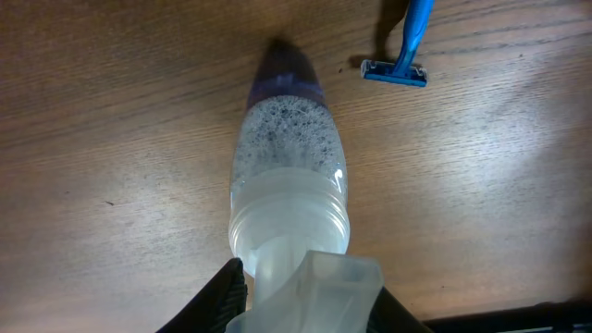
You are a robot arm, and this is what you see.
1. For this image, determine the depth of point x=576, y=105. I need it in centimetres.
~21.0 cm.
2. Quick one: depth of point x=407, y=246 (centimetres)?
~28.7 cm.
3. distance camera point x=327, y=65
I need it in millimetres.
~192 mm.
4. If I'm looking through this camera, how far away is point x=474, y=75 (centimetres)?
~19.7 cm.
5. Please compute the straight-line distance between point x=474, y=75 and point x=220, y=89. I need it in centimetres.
~16.9 cm.
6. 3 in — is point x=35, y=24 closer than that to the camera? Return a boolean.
False
